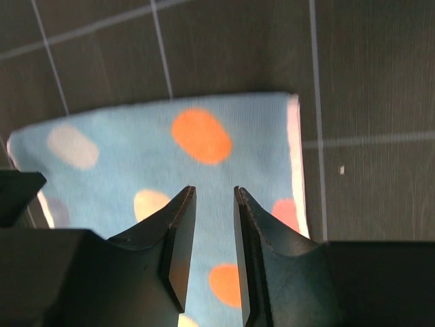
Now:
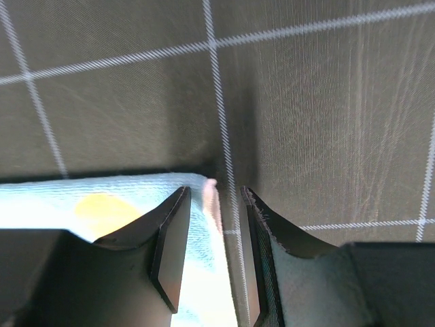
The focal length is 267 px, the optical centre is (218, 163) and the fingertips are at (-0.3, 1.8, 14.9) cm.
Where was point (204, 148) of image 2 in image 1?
[294, 58]
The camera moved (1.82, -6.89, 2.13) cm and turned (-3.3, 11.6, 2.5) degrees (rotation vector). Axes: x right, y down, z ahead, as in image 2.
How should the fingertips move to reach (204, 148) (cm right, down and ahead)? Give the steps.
In image 1: (294, 58)
Lens distortion: small
With the camera's turn undone = (294, 58) rotated by (3.3, -11.6, -2.5) degrees = (234, 42)
Parallax in y = 42 - 148 = -106 px
Pixels from centre = 42 - 163 = -121 px
Depth = (focal length * move down - pixels from centre * move ahead) / parallax = (267 * (-6.89) - (-121) * 2.13) / (-106) = (-1839.63 - (-257.73)) / (-106) = -1581.9 / (-106) = 14.9 cm
Right of the camera = (x - centre x) * depth / focal length = (204 - 218) * 14.9 / 267 = -0.8 cm
Down from the camera = (y - centre y) * depth / focal length = (148 - 163) * 14.9 / 267 = -0.8 cm
From the fingertips = (right, down, depth) - fingertips = (-0.8, -0.8, 14.9) - (-0.3, 1.8, 14.9) = (-0.5, -2.6, 0.0) cm
Between the fingers? no
